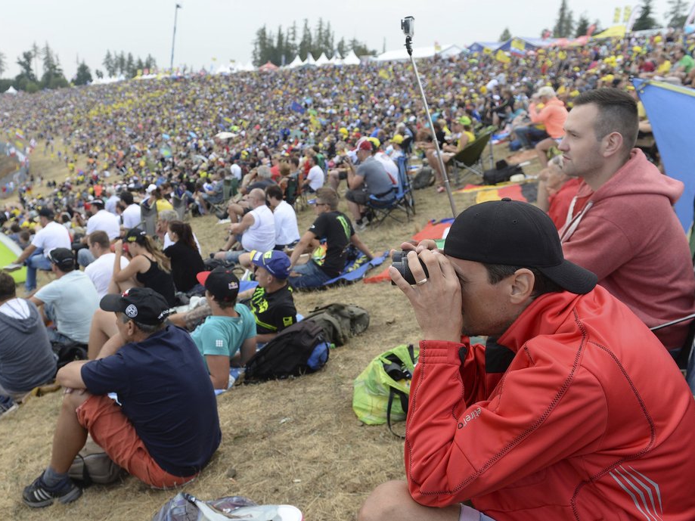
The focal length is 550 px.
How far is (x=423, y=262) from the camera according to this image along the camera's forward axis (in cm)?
143

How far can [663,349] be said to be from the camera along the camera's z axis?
1.33 metres

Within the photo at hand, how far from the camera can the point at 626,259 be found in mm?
2215

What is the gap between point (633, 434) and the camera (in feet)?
3.93

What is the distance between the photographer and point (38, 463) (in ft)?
12.0

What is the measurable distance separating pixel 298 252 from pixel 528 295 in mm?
5248

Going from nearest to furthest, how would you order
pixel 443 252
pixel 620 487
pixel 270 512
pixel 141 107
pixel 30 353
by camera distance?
pixel 620 487, pixel 443 252, pixel 270 512, pixel 30 353, pixel 141 107

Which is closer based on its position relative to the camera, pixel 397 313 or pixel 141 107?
pixel 397 313

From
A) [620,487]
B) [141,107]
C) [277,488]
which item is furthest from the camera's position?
[141,107]

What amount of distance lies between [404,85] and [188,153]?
14095mm

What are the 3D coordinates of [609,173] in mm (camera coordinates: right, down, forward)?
(1207, -401, 2479)

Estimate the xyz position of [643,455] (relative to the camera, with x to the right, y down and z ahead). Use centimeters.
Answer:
(67, 44, 121)

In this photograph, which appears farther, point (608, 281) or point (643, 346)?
point (608, 281)

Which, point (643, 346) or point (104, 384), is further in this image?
point (104, 384)

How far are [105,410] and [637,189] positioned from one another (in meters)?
2.84

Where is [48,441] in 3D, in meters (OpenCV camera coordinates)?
(-2.13, 1.29, 3.97)

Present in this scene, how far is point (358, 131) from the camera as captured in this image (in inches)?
856

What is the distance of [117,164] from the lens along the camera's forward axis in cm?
3547

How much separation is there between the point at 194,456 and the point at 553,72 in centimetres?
2615

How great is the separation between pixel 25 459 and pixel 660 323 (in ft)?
13.0

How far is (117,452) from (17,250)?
9880 mm

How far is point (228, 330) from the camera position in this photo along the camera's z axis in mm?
3999

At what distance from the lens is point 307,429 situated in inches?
132
